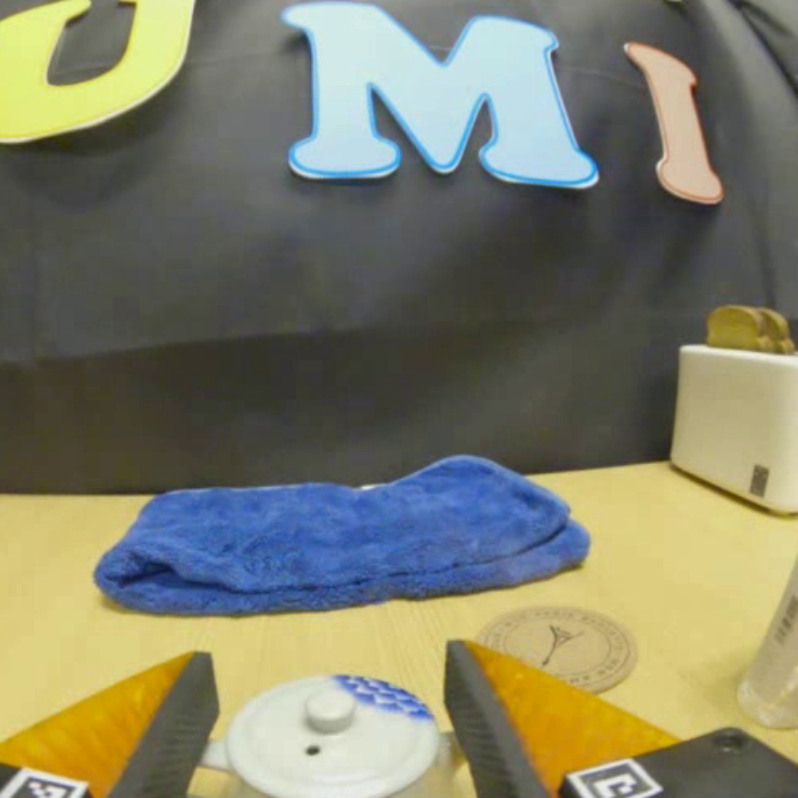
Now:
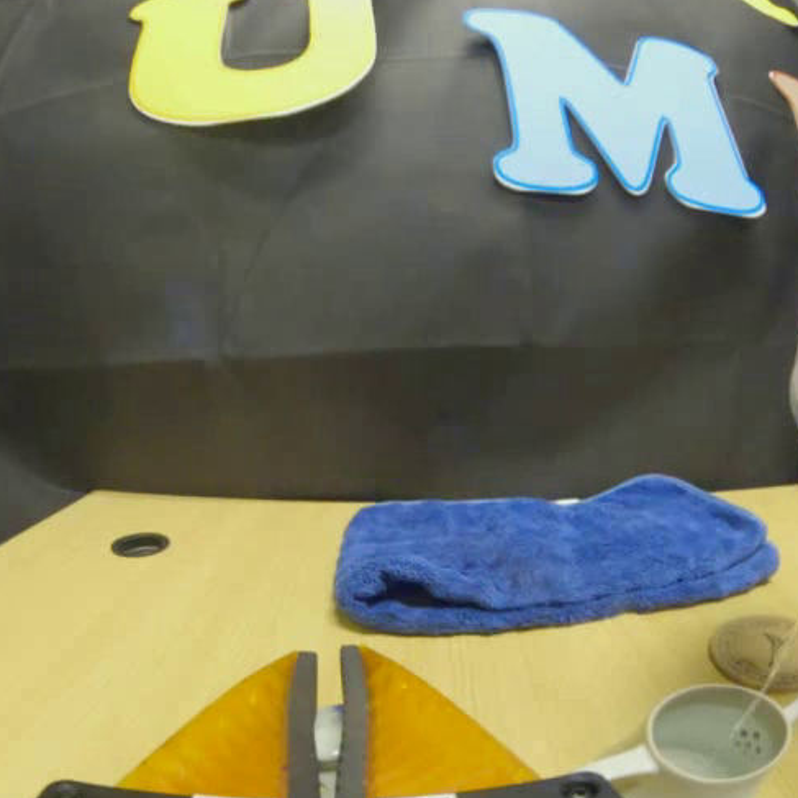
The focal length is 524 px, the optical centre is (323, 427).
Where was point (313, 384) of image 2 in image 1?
[119, 381]
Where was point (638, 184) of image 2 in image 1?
[446, 162]
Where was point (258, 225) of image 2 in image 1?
[67, 231]
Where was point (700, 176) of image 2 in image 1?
[520, 149]
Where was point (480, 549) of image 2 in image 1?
[242, 532]
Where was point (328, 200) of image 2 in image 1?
[130, 203]
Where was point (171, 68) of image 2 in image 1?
[2, 87]
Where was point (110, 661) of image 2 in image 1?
out of view
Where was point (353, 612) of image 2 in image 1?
[107, 591]
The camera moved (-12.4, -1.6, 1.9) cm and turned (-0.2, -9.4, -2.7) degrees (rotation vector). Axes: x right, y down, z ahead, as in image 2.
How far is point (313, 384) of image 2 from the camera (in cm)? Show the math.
In image 1: (119, 381)
Lens distortion: too large to triangulate
Estimated depth ≈ 57.9 cm
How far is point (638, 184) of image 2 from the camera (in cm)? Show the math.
In image 1: (446, 162)
Lens distortion: too large to triangulate
Estimated depth ≈ 48.1 cm
